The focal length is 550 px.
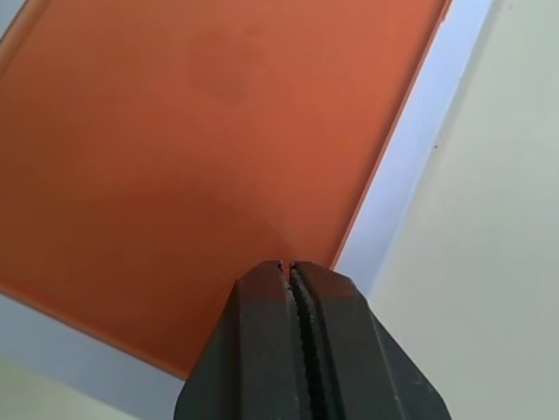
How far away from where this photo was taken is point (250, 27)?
0.349 ft

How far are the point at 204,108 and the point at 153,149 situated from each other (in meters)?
0.012

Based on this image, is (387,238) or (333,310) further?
(387,238)

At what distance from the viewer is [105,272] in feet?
0.288

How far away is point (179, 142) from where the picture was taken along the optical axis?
0.098 metres

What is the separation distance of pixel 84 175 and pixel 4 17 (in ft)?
0.102

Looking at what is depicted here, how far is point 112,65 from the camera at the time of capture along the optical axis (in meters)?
0.096

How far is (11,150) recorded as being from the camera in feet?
0.284

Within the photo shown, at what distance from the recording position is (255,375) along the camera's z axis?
6.3cm

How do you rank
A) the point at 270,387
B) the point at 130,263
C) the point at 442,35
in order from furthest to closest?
the point at 442,35 → the point at 130,263 → the point at 270,387

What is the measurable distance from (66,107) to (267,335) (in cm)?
5.3

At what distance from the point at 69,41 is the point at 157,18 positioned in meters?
0.017

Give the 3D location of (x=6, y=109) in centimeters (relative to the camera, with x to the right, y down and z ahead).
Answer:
(-4.4, -1.6, 8.7)

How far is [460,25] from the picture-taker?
0.126 meters

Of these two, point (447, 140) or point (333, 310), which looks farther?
point (447, 140)

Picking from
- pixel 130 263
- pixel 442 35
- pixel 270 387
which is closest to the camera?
pixel 270 387

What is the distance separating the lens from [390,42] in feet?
0.389

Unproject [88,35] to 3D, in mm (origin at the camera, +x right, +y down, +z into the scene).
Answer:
(-33, -30, 96)

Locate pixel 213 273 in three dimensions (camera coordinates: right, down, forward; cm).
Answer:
(-1.2, 1.1, 9.5)

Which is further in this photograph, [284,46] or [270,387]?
[284,46]

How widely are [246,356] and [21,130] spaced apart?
5.4cm

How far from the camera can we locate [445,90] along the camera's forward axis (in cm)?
12.2

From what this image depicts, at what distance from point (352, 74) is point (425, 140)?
0.069 ft
